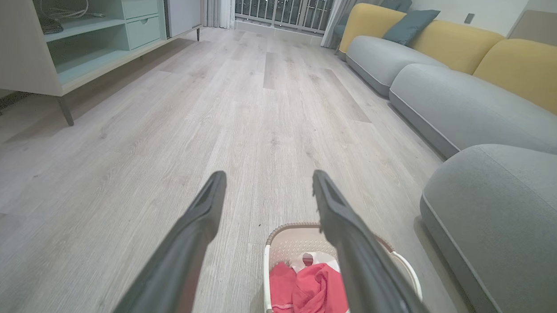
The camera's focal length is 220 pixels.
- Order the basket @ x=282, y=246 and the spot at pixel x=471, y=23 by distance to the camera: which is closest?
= basket @ x=282, y=246
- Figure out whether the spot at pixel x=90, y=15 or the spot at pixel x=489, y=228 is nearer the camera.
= spot at pixel x=489, y=228
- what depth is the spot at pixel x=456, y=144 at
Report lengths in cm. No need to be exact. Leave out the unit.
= 109
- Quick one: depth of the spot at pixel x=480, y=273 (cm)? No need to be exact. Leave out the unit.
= 52
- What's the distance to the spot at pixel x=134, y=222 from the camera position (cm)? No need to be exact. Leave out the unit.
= 61
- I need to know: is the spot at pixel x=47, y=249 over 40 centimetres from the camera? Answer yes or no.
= yes
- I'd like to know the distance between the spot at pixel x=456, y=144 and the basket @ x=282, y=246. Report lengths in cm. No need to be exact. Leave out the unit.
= 110
